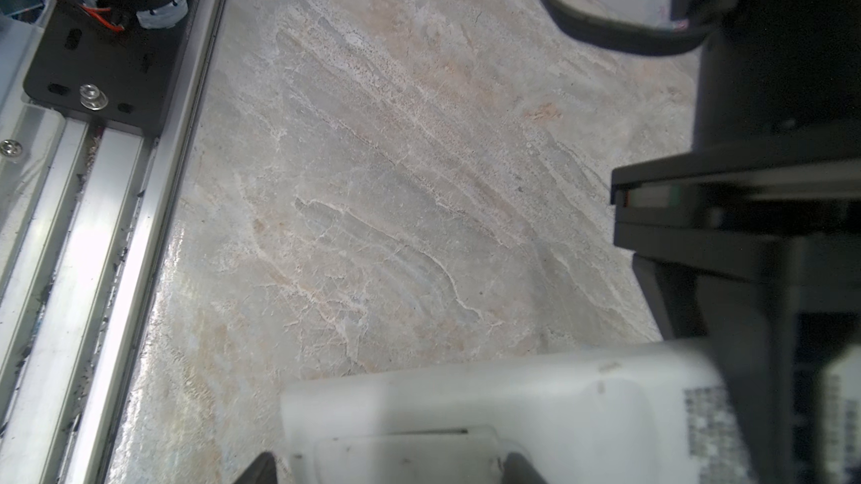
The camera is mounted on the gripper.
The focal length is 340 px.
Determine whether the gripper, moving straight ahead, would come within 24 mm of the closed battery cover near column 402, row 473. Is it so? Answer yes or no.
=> yes
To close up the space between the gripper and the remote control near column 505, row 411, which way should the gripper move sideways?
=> right
